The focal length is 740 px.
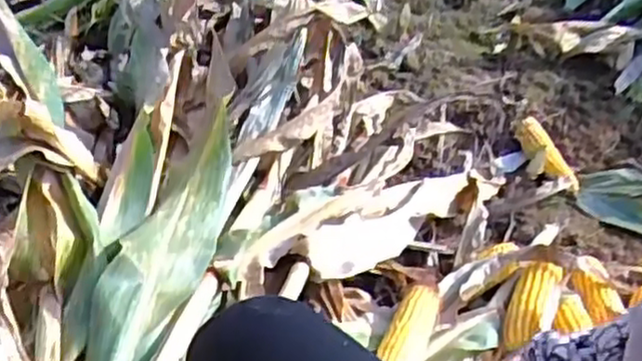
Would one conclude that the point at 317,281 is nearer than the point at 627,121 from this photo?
Yes

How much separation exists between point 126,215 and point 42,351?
8.28 inches

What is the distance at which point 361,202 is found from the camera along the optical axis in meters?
1.124

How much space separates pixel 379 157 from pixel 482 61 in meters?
0.821

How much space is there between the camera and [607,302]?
1.136 metres

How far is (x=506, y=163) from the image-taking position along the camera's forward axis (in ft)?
5.129

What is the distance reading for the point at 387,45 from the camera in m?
1.911

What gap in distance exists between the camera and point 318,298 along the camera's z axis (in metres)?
1.000

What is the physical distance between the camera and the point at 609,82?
184.9cm

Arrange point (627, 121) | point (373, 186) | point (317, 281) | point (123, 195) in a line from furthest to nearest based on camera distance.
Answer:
point (627, 121)
point (373, 186)
point (317, 281)
point (123, 195)

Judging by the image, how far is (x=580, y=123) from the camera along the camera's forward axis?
1690mm

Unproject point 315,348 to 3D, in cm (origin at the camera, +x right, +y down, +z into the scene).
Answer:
(-0.4, 11.6, 50.4)

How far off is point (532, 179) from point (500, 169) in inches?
2.66

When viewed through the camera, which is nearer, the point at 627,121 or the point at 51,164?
the point at 51,164

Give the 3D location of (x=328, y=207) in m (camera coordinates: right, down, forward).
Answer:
(0.007, 0.040, 1.063)

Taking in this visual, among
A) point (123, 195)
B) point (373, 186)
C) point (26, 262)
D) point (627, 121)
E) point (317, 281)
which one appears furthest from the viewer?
point (627, 121)

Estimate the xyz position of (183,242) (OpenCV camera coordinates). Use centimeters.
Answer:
(-16.0, 7.2, 84.0)

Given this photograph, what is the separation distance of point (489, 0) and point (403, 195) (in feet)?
4.357

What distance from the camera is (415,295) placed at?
1028 mm

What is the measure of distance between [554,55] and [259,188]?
1222 mm

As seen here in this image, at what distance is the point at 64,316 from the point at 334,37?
0.695m

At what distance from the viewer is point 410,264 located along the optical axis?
1147mm
